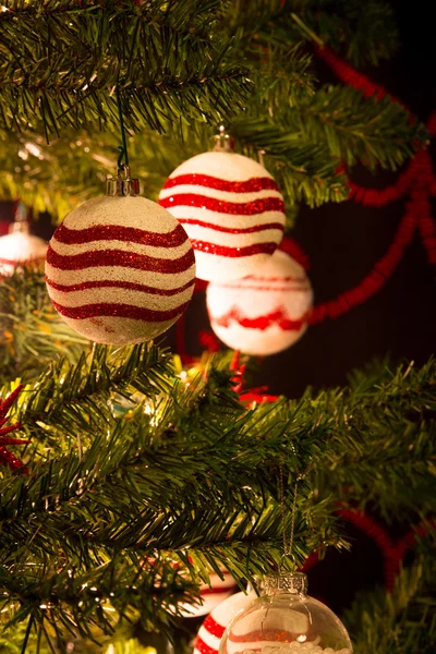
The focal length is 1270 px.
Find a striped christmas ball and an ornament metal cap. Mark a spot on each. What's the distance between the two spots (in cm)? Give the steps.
Striped christmas ball: at (120, 269), depth: about 64.3 cm
Ornament metal cap: at (286, 582), depth: about 66.6 cm
Offset across the image: about 18.3 cm
Depth offset = 66.6 - 64.3 = 2.3 cm
Straight-line distance = sqrt(offset across the image^2 + depth offset^2) = sqrt(18.3^2 + 2.3^2) = 18.4 cm
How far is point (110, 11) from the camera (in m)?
0.640
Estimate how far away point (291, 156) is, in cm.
84.3
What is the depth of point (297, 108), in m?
0.887
